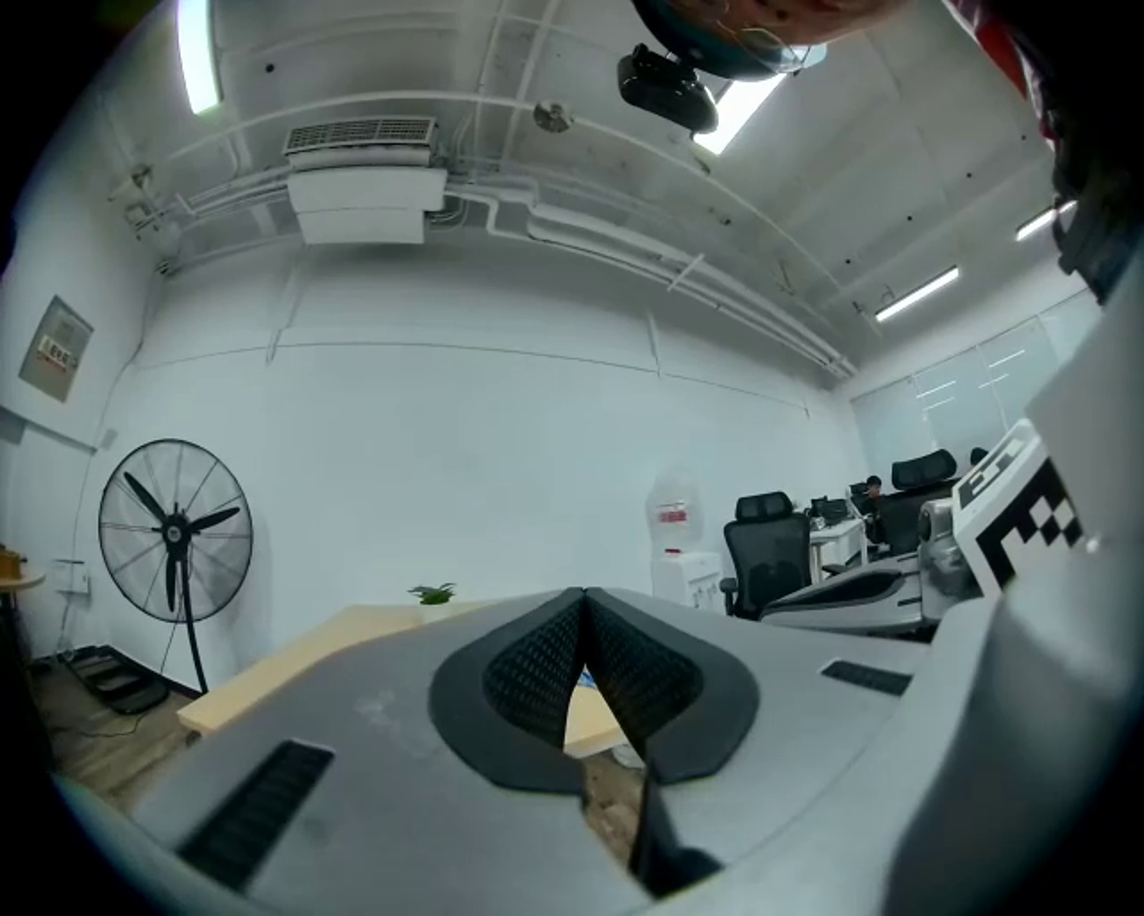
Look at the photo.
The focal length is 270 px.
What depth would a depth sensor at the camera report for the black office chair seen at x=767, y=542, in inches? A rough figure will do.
Roughly 53 in.
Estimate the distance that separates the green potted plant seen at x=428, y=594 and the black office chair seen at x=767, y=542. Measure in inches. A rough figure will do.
Roughly 67 in.
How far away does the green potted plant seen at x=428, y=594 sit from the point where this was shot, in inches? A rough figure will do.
Roughly 31 in.
